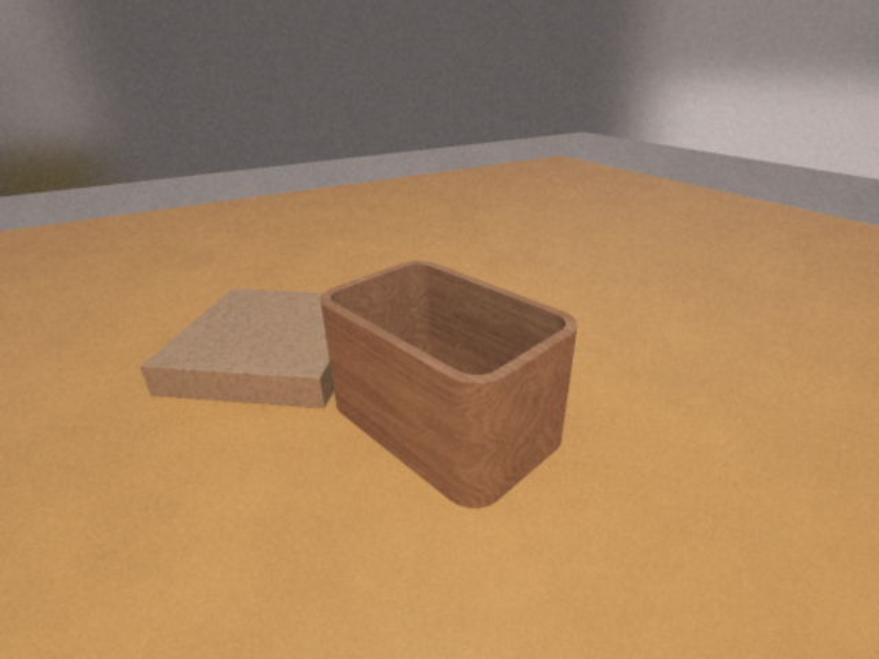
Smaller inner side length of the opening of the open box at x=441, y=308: 3 inches
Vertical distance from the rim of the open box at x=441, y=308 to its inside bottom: 3 inches
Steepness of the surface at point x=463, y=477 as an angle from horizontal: 90°
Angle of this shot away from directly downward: 61°
